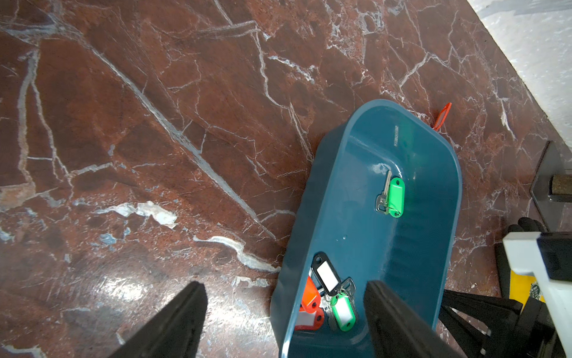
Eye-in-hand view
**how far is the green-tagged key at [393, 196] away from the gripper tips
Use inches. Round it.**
9

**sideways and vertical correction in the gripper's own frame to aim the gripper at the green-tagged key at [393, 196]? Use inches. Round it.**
right 6, down 2

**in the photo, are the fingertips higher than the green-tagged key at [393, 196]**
no

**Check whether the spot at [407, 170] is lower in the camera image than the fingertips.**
no

